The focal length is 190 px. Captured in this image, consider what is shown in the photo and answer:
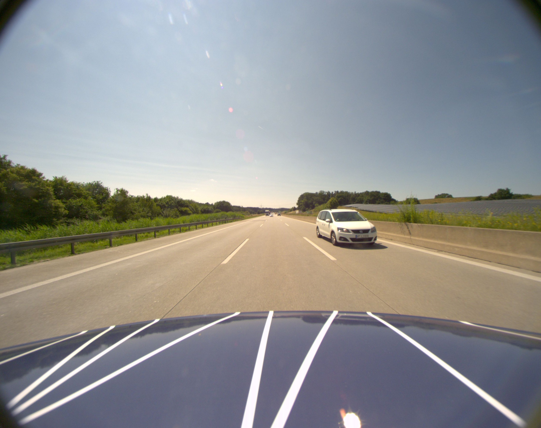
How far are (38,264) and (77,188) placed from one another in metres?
37.5

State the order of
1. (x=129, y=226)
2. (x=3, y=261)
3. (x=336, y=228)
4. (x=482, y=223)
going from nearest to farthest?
(x=482, y=223), (x=3, y=261), (x=336, y=228), (x=129, y=226)

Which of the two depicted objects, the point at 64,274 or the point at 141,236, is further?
the point at 141,236

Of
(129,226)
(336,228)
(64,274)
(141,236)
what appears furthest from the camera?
(129,226)

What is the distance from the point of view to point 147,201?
4502 centimetres

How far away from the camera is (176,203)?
255 ft

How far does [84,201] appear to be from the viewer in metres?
32.3

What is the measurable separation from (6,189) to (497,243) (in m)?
41.7

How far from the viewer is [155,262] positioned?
6945 mm

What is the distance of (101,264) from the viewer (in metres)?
6.96

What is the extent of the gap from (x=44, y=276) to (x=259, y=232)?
40.3 ft

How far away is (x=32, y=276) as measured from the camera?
18.8 ft

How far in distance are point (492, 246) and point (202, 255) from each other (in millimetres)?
9623

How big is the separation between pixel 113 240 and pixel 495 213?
19584mm

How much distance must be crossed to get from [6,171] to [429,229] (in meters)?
43.3

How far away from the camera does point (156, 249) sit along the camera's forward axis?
966 centimetres

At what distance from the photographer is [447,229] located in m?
7.22

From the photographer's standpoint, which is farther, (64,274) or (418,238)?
(418,238)

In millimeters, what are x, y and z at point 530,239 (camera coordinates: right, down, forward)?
(6377, 567, 4689)

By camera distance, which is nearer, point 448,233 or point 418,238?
point 448,233

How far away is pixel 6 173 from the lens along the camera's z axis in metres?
23.7

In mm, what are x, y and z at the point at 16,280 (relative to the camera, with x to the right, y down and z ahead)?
(-7197, 1821, 5353)

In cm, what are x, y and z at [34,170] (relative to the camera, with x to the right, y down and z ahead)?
(-3153, -598, 2523)
